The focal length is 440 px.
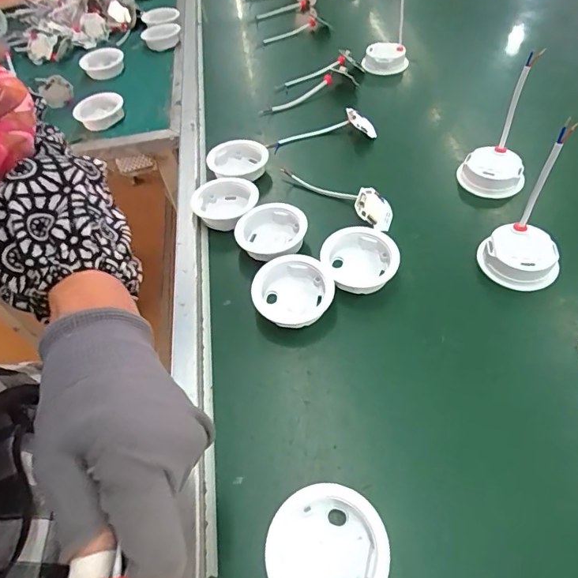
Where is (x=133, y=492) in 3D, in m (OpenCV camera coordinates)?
(-0.061, 0.080, 0.181)

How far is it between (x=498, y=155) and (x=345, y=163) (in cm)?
18.5

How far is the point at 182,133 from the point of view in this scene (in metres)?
0.599

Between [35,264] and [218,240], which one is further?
[218,240]

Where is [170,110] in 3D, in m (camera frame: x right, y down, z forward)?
(-0.180, -0.273, 0.676)

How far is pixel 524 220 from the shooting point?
0.416 m

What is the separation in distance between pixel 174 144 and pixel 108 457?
0.543m

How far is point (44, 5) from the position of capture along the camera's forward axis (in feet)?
2.934

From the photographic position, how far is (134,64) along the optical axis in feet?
2.588

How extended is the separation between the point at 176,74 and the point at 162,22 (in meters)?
0.195

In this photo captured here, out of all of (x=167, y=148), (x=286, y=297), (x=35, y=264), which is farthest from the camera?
(x=167, y=148)

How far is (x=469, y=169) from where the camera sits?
1.625ft

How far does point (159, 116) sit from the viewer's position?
2.193ft

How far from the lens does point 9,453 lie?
1.112 ft

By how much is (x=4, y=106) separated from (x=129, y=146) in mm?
376

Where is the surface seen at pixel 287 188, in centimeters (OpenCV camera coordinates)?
(-0.2, -12.2, 53.4)

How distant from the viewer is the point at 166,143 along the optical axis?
640mm

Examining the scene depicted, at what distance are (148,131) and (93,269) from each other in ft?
1.477

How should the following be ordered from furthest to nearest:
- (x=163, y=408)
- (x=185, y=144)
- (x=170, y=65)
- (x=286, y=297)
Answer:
(x=170, y=65), (x=185, y=144), (x=286, y=297), (x=163, y=408)

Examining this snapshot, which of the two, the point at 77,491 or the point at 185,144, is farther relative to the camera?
the point at 185,144

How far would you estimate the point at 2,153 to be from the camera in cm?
28.0

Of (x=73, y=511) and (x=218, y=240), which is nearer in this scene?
(x=73, y=511)
